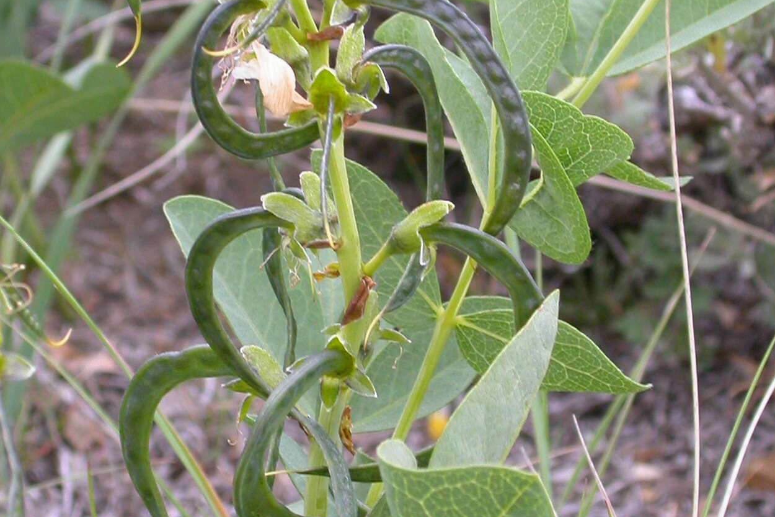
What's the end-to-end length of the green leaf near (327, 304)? ~6.6 cm
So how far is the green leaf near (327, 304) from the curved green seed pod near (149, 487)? ~4.9 cm
